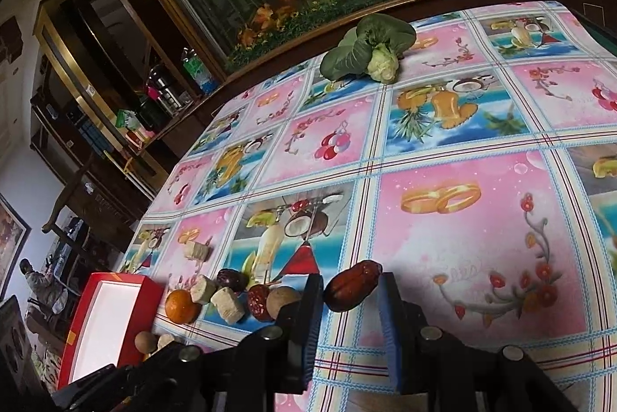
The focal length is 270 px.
The width across the dark wrinkled date at <352, 284> works out to 1.6 cm.
The distance between the lens and the dark wrinkled date at <352, 284> is 11.9 cm.
In real life, the dark wrinkled date at <352, 284> is about 3.1 cm long.
